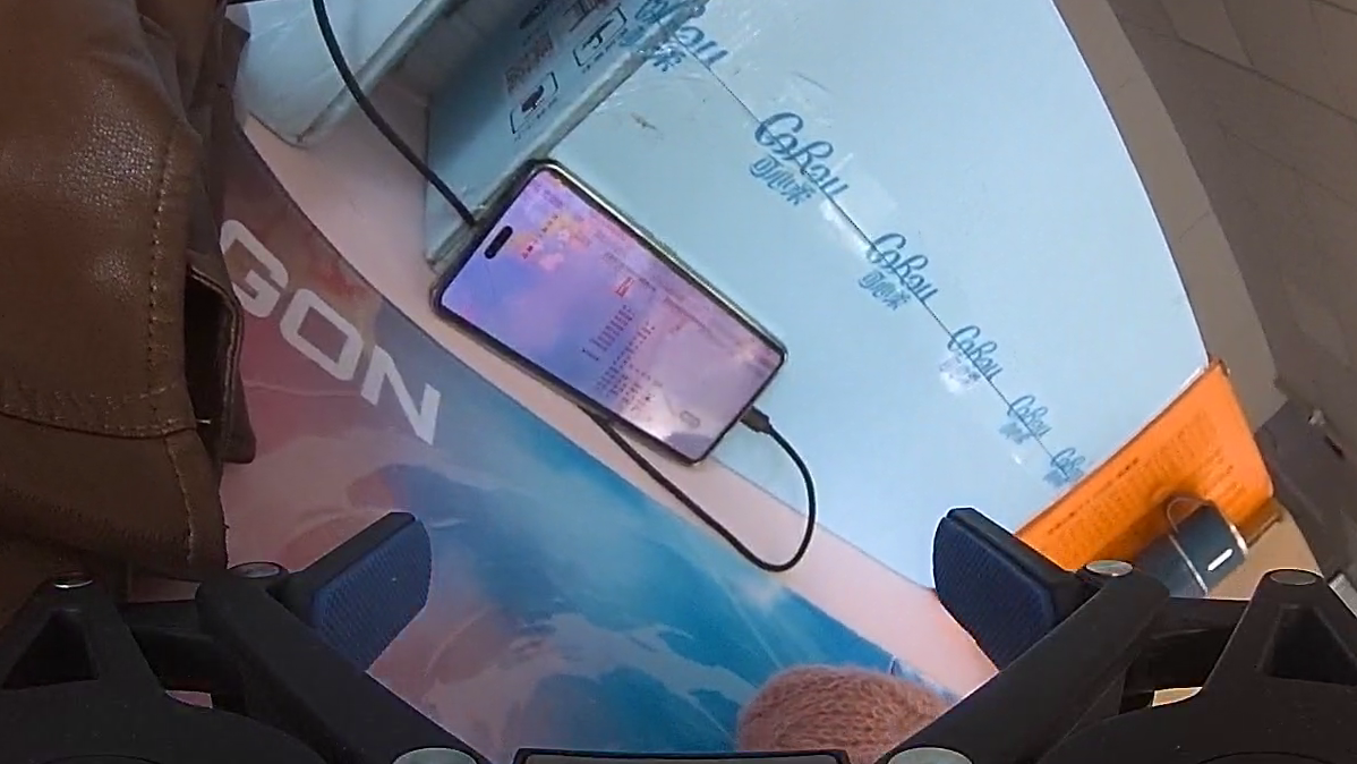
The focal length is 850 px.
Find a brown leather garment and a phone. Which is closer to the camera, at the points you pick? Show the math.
Brown leather garment: pixel (11, 320), depth ~ 10.2 cm
Phone: pixel (558, 285), depth ~ 33.3 cm
Comparison: 10.2 < 33.3
Closer: brown leather garment
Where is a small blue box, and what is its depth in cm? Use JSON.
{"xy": [817, 69], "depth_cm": 32.4}
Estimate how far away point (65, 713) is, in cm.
5.6
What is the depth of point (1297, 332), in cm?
447.0
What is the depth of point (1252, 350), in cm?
507.3
